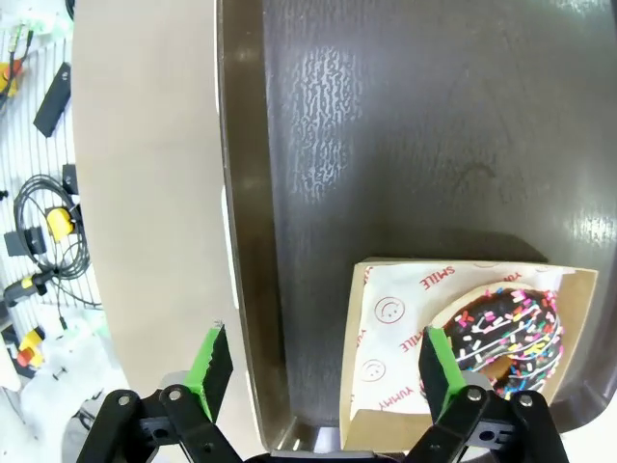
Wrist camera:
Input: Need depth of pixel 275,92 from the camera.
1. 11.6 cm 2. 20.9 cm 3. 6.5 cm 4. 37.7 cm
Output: 4
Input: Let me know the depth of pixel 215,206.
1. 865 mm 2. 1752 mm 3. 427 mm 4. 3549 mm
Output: 3
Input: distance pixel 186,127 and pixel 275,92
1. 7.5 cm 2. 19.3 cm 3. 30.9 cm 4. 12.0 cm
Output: 4
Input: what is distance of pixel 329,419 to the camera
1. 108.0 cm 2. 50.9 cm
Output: 2
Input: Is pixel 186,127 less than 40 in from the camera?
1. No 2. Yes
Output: 2
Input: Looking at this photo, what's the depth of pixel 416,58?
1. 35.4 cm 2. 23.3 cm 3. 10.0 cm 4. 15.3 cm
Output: 1
